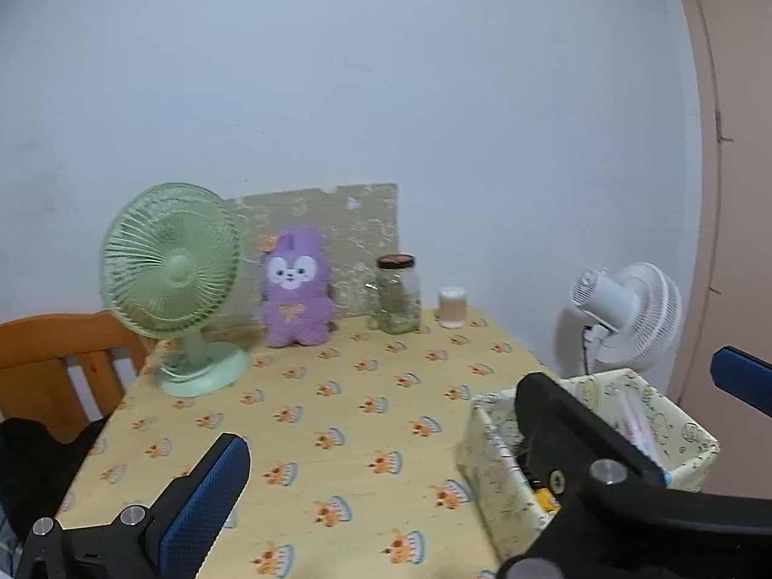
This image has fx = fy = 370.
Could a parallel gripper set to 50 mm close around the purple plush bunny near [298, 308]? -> no
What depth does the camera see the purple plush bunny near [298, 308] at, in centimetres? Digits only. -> 64.5
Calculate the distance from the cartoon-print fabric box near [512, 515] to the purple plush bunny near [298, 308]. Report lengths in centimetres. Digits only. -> 51.7
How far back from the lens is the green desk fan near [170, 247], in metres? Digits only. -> 0.404
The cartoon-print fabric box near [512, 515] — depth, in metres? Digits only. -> 0.234
